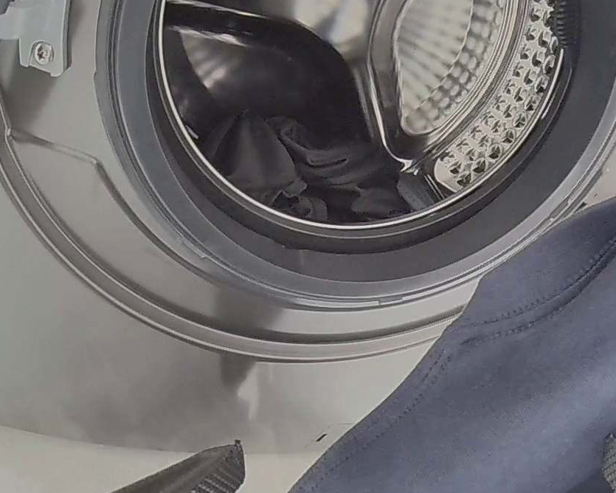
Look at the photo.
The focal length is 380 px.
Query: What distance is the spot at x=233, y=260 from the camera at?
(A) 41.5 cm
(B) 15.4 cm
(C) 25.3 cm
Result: C
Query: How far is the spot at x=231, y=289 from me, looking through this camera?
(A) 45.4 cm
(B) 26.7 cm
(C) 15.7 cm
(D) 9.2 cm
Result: B
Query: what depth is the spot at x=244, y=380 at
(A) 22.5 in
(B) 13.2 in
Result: B
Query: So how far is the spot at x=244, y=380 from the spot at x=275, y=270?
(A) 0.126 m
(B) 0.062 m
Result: A
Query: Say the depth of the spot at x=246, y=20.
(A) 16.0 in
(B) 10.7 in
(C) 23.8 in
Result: A
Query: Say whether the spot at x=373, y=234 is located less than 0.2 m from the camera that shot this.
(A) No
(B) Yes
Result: A
